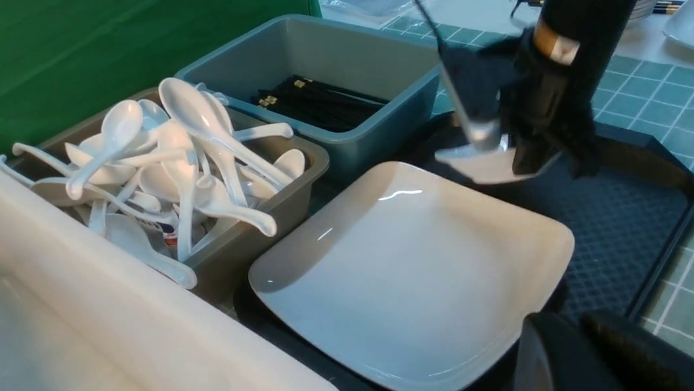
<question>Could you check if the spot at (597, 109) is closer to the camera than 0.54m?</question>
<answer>no</answer>
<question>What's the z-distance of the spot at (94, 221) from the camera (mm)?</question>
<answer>544mm</answer>
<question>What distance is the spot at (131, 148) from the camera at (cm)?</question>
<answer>61.0cm</answer>
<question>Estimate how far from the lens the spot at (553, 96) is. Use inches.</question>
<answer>17.2in</answer>
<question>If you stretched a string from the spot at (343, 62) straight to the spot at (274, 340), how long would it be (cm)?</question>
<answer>45.5cm</answer>
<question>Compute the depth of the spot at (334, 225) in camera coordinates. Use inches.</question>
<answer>24.3in</answer>
